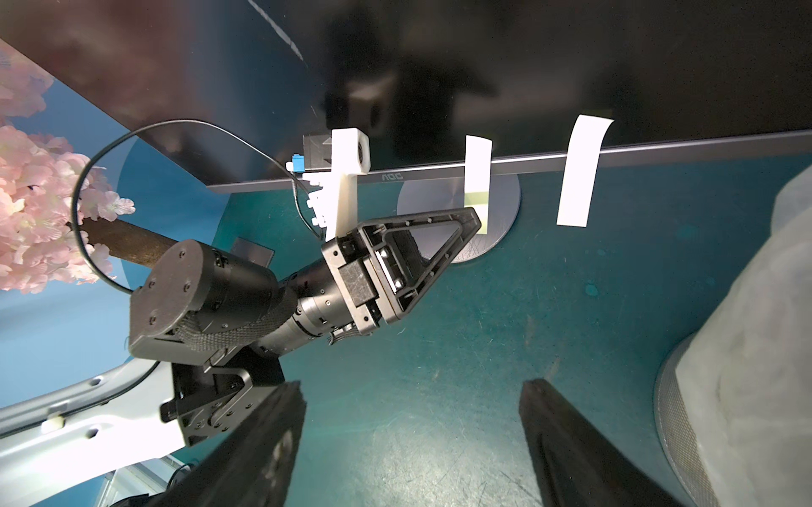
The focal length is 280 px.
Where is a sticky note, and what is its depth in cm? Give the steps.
Location: (590, 127)
Opposite edges: (565, 167), (595, 174)
Apparent size = √((595 − 565)² + (174 − 167)²) = 31 px
Actual size ≈ 2.0 cm
Distance = focal length × actual size / apparent size = 280 × 2.0 / 31 = 18.1 cm
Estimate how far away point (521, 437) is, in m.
0.324
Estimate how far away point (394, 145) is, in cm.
24.7
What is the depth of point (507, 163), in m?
0.226
